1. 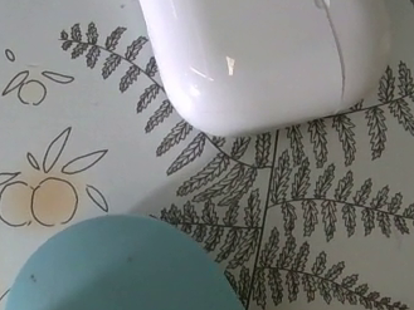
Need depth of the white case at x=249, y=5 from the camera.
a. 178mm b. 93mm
b. 93mm
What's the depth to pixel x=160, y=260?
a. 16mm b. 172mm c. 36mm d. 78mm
d. 78mm
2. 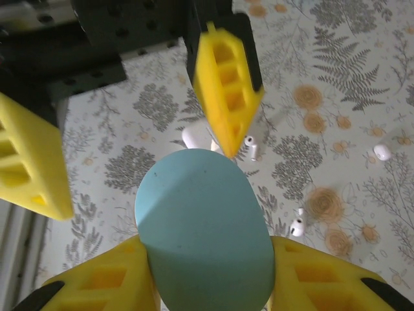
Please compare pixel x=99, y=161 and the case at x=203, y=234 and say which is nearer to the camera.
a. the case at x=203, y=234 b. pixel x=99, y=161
a. the case at x=203, y=234
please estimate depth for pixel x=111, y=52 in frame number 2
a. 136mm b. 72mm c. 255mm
a. 136mm
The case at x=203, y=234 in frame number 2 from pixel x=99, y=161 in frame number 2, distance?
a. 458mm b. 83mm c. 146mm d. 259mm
d. 259mm
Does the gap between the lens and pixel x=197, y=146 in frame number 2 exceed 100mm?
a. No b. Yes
b. Yes
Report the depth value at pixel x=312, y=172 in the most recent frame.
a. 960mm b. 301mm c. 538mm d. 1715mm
b. 301mm
